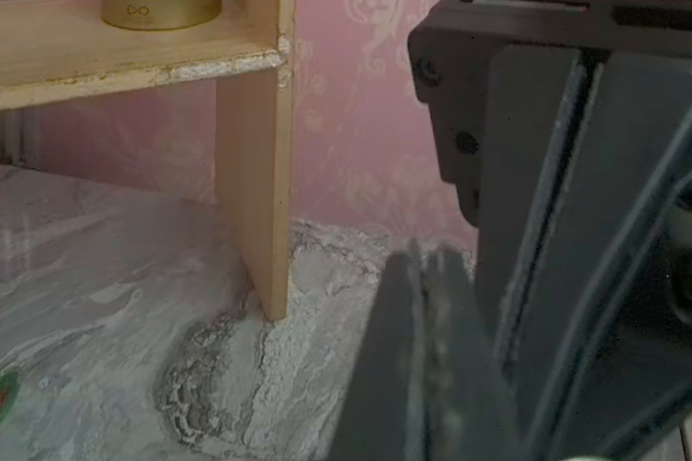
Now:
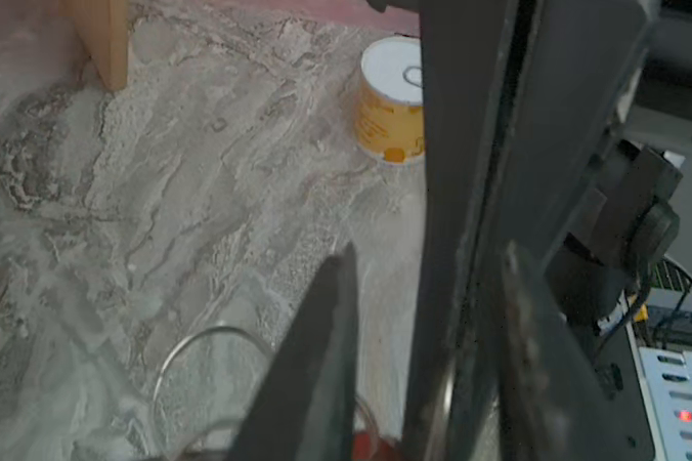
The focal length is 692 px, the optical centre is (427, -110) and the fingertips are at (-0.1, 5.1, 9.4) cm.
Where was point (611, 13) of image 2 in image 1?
[665, 84]
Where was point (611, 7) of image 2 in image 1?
[666, 80]
